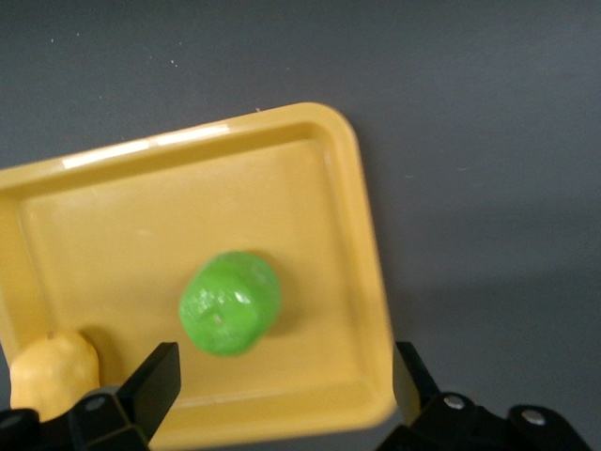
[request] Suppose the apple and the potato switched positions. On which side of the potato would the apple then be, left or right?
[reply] left
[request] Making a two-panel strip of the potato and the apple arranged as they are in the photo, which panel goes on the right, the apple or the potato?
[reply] the apple
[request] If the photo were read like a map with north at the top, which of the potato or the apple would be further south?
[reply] the potato
